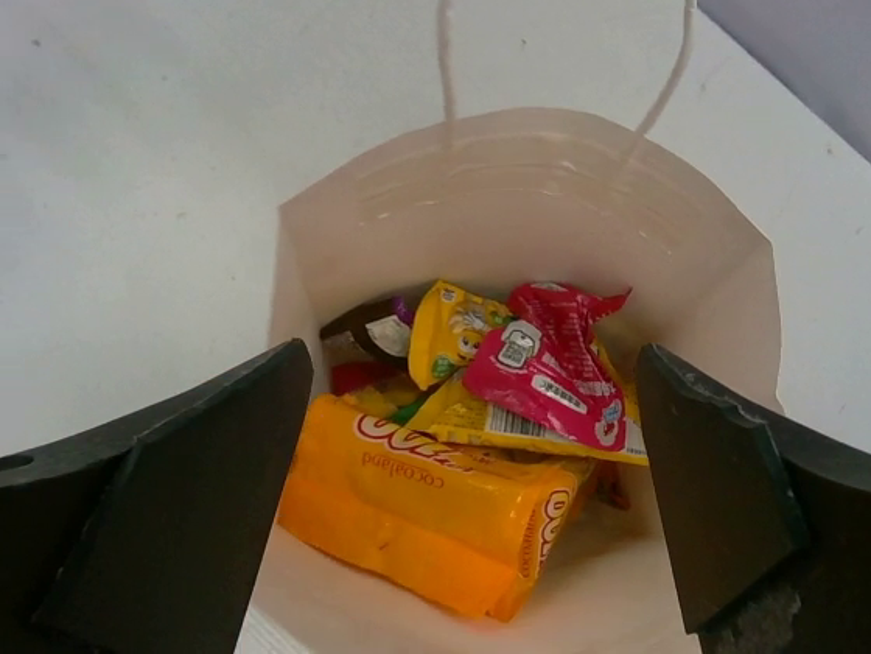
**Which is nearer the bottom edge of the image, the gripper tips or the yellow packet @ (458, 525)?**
The yellow packet @ (458, 525) is closer to the bottom edge than the gripper tips.

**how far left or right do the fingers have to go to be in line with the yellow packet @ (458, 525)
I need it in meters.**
Roughly 0.011 meters left for the yellow packet @ (458, 525).

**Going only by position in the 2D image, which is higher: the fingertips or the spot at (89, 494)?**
In the 2D image, the fingertips appear higher than the spot at (89, 494).

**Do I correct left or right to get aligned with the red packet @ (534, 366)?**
Right, as far as I can tell.

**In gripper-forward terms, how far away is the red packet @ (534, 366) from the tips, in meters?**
0.088 meters forward.

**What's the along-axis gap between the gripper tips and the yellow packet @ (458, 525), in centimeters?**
About 0.6 centimeters.

